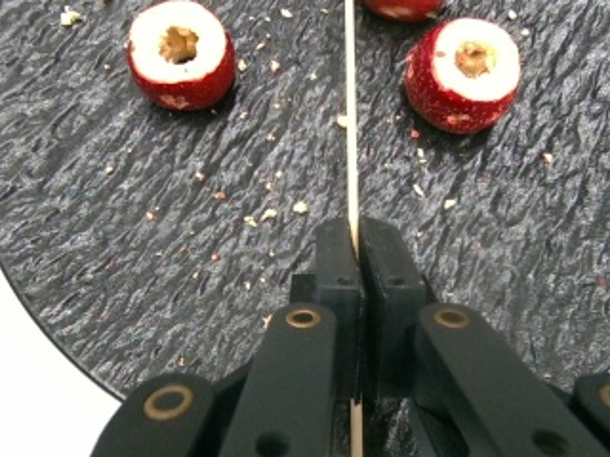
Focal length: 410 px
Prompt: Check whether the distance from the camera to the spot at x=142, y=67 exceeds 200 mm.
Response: no

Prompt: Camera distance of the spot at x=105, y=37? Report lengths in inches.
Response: 5.0 in

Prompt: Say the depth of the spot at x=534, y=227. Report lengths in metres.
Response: 0.116 m

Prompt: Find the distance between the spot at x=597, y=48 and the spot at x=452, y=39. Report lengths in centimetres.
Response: 5.1 cm

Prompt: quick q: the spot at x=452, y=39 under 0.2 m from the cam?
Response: yes

